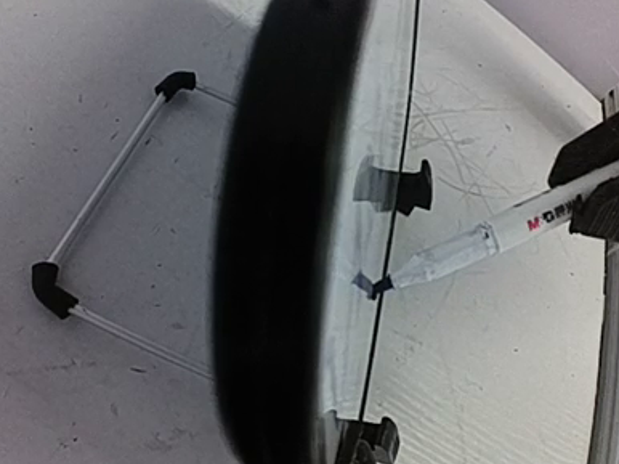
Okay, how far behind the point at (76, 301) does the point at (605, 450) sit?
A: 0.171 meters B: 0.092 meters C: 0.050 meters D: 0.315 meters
B: 0.092 meters
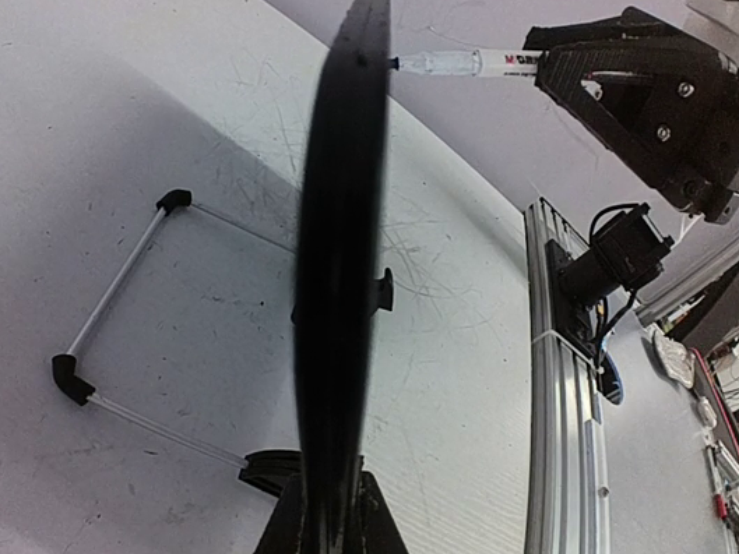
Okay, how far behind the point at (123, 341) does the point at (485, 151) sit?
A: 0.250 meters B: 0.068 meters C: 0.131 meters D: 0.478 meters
D: 0.478 meters
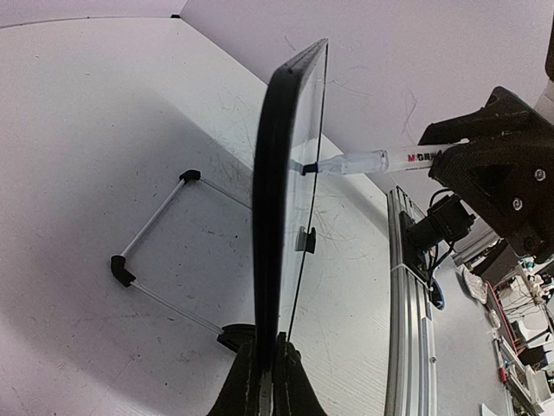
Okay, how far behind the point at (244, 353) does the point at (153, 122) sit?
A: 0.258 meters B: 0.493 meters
A: 0.258 meters
